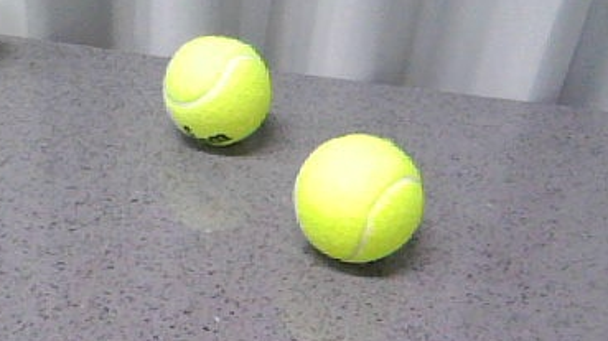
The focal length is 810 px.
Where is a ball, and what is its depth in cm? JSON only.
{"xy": [358, 186], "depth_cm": 39.2}
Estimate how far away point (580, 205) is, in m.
0.506
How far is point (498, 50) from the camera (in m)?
0.627
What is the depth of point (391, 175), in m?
0.396
